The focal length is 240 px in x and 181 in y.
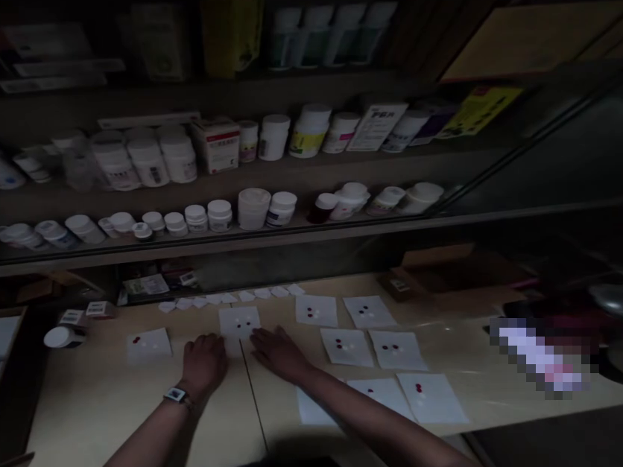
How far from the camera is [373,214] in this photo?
1.660 ft

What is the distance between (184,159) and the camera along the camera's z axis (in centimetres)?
26.0

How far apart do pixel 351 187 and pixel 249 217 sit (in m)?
0.170

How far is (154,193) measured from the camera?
304 mm

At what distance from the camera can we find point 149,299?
515 millimetres

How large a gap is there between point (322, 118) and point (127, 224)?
1.088 ft

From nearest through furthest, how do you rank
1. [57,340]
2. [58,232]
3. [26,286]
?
1. [58,232]
2. [57,340]
3. [26,286]

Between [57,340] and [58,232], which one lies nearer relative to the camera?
[58,232]

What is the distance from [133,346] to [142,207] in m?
0.455

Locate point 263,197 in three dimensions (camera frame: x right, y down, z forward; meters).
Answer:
(-0.068, -0.073, 0.355)

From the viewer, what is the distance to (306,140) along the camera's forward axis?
1.184 ft

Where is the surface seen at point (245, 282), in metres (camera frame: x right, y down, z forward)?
(-0.168, 0.177, 0.625)

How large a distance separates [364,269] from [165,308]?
0.565m

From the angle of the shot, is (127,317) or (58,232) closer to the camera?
(58,232)

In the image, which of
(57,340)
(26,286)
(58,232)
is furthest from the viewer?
(26,286)

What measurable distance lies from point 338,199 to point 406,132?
14.2 cm

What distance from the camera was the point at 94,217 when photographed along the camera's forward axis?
282mm

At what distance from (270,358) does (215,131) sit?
0.564 m

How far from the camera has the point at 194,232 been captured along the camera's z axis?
1.205 ft

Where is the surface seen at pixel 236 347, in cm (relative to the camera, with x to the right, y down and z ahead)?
(-16.5, 36.2, 52.5)

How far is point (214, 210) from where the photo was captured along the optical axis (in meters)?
0.344

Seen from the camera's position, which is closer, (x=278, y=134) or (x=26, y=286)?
(x=278, y=134)

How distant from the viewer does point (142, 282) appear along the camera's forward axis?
50.3 centimetres
